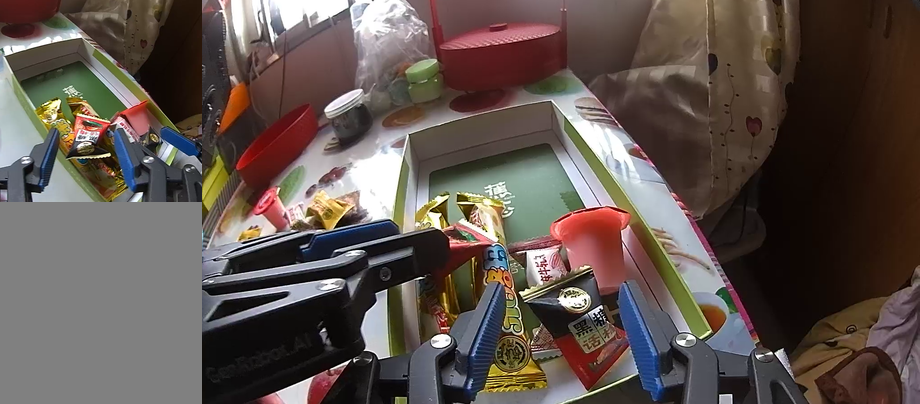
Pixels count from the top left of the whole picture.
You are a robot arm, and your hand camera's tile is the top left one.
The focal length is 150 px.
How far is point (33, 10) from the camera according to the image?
276 mm

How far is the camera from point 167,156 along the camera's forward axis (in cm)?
19.6

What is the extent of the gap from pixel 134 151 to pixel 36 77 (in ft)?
0.580

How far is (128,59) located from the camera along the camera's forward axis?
0.589 metres

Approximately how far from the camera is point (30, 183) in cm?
6.1

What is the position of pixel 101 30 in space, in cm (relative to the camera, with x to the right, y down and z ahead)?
(0.8, -28.5, 54.6)

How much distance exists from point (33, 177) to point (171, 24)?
32.16 inches

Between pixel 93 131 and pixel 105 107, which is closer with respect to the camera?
pixel 93 131

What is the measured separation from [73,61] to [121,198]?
0.230m

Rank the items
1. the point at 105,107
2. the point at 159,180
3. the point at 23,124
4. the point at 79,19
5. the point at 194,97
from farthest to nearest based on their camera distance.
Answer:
the point at 194,97 → the point at 79,19 → the point at 105,107 → the point at 23,124 → the point at 159,180

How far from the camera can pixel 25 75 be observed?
19.6 cm

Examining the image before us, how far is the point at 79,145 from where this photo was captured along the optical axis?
0.124 metres

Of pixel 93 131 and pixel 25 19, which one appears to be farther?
pixel 25 19

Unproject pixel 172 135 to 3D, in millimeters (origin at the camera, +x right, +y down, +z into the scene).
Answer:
(91, 44, 167)

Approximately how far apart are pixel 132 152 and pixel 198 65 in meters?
0.852

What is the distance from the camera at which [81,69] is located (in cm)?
25.0

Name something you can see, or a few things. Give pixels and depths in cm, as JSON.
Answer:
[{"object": "red-black pouch", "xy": [90, 137], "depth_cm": 13.5}]

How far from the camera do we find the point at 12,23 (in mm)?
272
